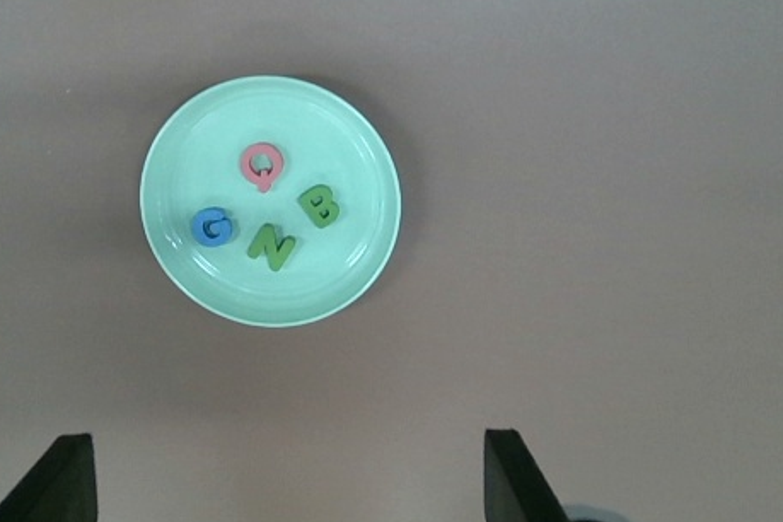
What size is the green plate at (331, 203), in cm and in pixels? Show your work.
Actual span ~ 19.7 cm
Opposite edges: (140, 202), (400, 202)
Apparent span = 400 - 140 = 260 px
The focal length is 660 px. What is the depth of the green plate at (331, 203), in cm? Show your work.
Depth = focal length * actual span / apparent span = 660 * 19.7 / 260 = 50.0 cm
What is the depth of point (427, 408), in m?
0.574
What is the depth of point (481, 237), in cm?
52.7
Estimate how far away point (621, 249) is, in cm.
52.4
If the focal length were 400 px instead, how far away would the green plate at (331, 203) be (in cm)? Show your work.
Depth = focal length * actual span / apparent span = 400 * 19.7 / 260 = 30.3 cm
